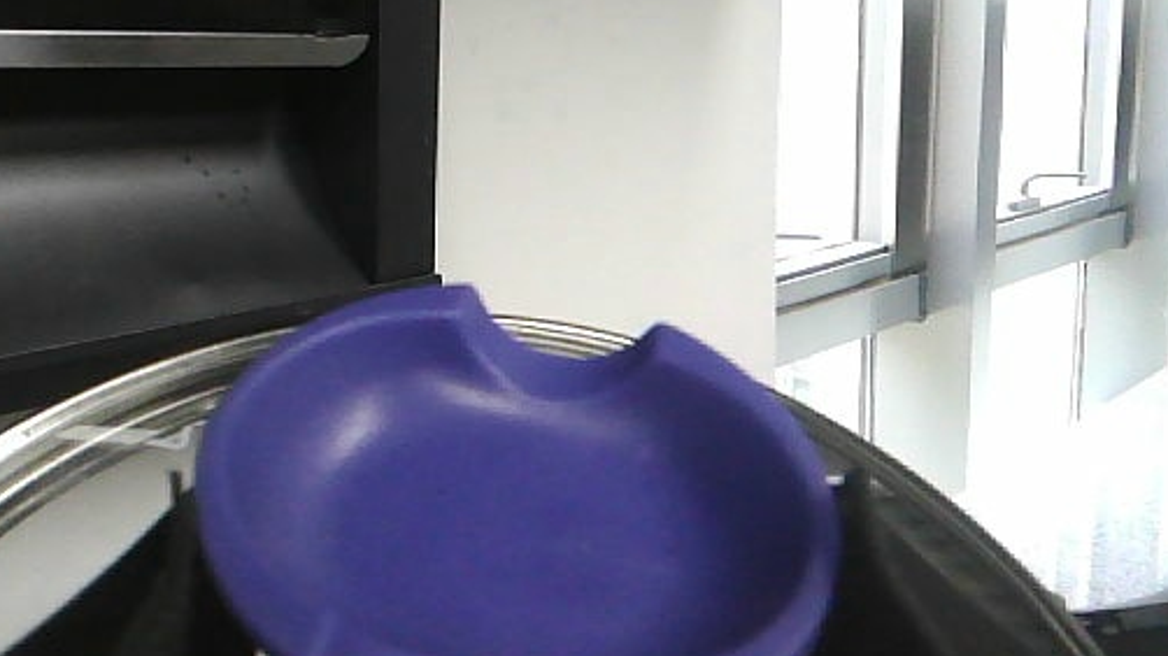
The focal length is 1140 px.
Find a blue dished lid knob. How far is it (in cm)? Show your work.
Position in the image: (522, 557)
Edges: (199, 473), (829, 596)
Size in pixels = √((829 - 199)² + (596 - 473)²) = 642 px
True size ≈ 5.8 cm
Distance from the camera = focal length · true size / size in pixels = 1140 · 5.8 / 642 = 10.3 cm
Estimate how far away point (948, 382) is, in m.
1.73
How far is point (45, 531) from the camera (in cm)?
47.1
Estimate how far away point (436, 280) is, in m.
0.51
